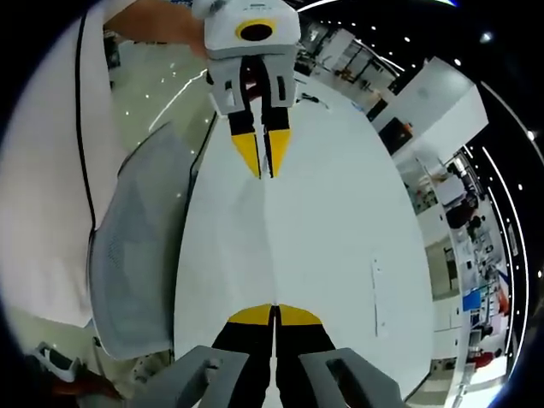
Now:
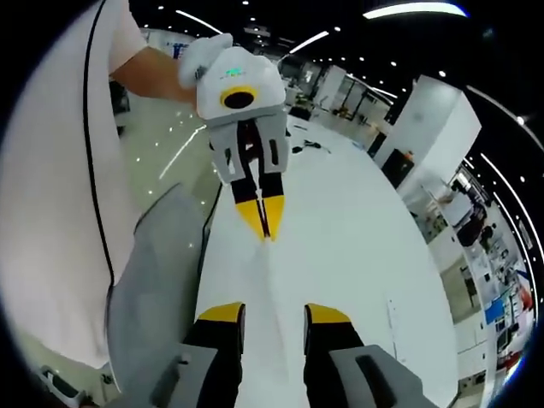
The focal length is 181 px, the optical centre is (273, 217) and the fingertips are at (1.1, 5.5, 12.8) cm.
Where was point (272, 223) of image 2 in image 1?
[275, 156]
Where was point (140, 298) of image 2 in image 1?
[123, 244]
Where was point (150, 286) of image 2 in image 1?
[133, 231]
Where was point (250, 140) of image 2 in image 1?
[253, 79]
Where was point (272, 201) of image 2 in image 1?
[276, 134]
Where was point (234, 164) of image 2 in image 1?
[234, 97]
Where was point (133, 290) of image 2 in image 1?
[115, 234]
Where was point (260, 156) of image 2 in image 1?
[265, 92]
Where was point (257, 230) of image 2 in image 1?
[253, 168]
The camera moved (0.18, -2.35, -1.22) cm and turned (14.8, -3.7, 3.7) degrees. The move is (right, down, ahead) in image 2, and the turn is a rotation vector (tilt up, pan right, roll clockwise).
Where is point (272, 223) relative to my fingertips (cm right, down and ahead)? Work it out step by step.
Match in image 1: (275, 156)
Lens distortion: too large to triangulate
Estimated depth ≈ 18.1 cm
Right of the camera = (x − centre x) × depth / focal length = (272 − 273) × 18.1 / 181 = -0.1 cm
Down from the camera = (y − centre y) × depth / focal length = (223 − 217) × 18.1 / 181 = 0.6 cm
From the fingertips = (right, down, depth) − fingertips = (-0.1, 0.6, 18.1) − (1.1, 5.5, 12.8) = (-1.2, -4.9, 5.3) cm
Would closing now pinch that exact spot? no
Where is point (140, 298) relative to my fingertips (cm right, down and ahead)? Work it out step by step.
Match in image 1: (123, 244)
Lens distortion: too large to triangulate
Estimated depth ≈ 21.4 cm
Right of the camera ≈ -21.6 cm
Down from the camera ≈ 13.3 cm
From the fingertips = (right, down, depth) − fingertips = (-21.6, 13.3, 21.4) − (1.1, 5.5, 12.8) = (-22.7, 7.8, 8.6) cm
Would closing now pinch that exact spot? no
